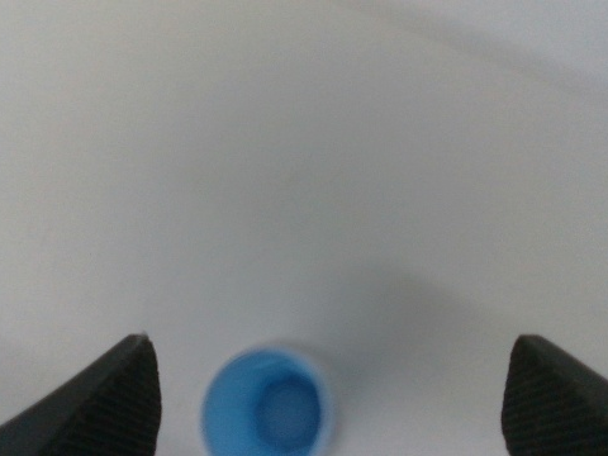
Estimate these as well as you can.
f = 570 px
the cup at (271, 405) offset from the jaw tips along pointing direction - 204 millimetres
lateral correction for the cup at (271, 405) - left
